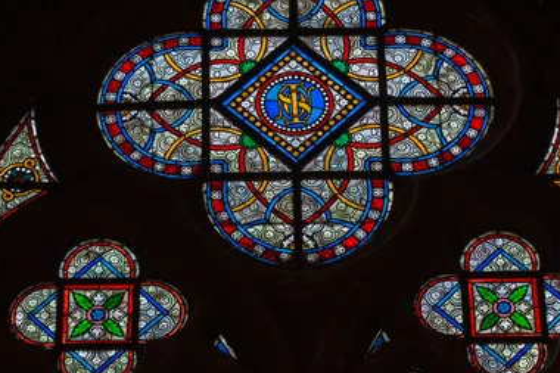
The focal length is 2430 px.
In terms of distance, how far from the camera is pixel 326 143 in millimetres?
17891

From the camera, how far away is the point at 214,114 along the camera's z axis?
59.4 ft

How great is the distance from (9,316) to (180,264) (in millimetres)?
1255

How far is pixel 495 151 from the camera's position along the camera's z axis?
17617 mm

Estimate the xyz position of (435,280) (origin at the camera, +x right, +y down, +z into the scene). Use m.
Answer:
(1.10, 0.67, 17.21)

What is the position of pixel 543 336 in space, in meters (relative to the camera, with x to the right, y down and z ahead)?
(1.83, 1.05, 16.94)

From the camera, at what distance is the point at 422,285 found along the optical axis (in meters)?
17.2

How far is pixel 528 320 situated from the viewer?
17048 mm

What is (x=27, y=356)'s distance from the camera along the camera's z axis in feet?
55.2

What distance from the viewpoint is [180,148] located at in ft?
58.8

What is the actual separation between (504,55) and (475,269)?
178 centimetres

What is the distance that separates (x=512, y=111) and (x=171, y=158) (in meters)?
2.52

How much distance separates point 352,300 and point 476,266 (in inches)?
38.8

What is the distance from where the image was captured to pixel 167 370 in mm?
16811

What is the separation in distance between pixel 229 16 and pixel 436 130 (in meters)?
1.87

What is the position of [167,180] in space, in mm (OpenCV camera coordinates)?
(-814, -43, 17568)

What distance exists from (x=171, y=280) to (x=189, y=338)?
55cm

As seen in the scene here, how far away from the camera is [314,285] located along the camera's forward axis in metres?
17.0
